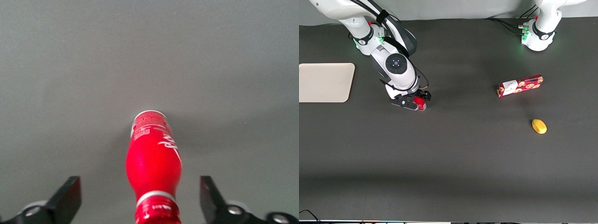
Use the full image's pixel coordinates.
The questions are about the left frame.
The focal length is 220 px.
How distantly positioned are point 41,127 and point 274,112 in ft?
1.090

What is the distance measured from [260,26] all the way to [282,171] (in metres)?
0.221

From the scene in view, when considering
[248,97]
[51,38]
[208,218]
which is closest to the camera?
[208,218]

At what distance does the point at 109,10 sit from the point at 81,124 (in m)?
0.155

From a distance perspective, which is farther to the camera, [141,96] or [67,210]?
[141,96]

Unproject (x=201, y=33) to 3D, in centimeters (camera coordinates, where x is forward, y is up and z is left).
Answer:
(27.7, 10.2, -6.7)

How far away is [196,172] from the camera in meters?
0.326

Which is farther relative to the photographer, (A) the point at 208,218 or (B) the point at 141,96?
(B) the point at 141,96

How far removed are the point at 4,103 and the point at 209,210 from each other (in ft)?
0.964

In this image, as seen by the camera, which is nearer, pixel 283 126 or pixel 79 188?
pixel 79 188

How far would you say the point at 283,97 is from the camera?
0.992 feet

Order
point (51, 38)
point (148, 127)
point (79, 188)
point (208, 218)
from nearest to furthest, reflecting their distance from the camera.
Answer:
point (208, 218) < point (79, 188) < point (148, 127) < point (51, 38)

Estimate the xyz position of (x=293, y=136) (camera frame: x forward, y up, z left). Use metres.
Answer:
(0.318, -0.037, -0.215)

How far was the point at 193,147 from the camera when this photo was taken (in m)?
0.315

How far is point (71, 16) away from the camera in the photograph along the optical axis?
26.5 centimetres

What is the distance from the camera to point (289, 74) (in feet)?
0.966

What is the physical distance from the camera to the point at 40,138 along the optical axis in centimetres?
30.2

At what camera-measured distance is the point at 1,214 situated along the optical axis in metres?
0.331

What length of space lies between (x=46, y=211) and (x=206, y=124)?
0.795 feet

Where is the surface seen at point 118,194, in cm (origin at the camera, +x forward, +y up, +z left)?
(32.8, -12.5, 4.8)

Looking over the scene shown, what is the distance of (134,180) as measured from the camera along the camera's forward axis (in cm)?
17.3

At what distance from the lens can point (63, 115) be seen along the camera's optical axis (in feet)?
0.970

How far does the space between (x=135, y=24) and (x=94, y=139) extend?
0.165 meters
